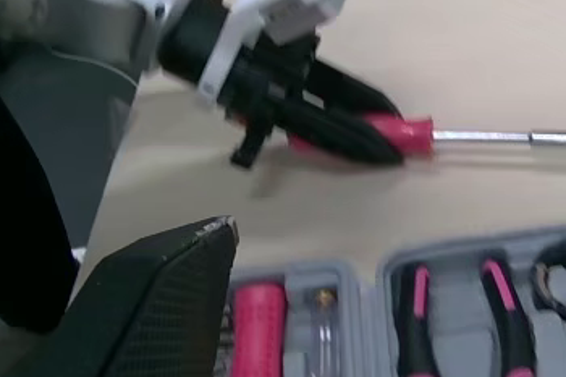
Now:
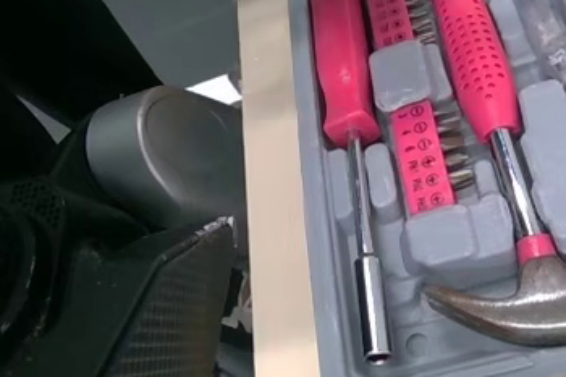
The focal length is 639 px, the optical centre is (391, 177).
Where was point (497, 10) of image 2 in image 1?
[288, 366]
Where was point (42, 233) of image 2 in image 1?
out of view
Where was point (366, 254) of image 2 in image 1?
out of view
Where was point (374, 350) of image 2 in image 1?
out of view
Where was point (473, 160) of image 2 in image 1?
out of view
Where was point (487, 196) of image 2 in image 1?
out of view
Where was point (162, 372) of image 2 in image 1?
on the gripper
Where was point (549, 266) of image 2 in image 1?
out of view
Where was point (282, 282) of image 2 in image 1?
out of view
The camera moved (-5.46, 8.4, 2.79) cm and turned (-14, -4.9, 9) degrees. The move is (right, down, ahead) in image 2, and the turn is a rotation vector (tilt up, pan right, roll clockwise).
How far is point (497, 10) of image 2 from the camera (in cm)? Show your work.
In image 1: (288, 366)
Lens distortion: small
Corrected for the turn = (288, 366) rotated by (14, 4.9, -9) degrees = (364, 213)
Disparity in y = 213 - 10 = 203 px
Pixels from centre = 213 - 177 = 36 px
Depth = (focal length * move down - pixels from centre * move ahead) / disparity = (639 * 8.4 - 36 * 2.79) / 203 = (5367.6 - 100.44) / 203 = 5267.16 / 203 = 25.9 cm
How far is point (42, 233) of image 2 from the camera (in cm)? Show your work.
In image 1: out of view, so can't triangulate
Depth by eye: about 29.3 cm
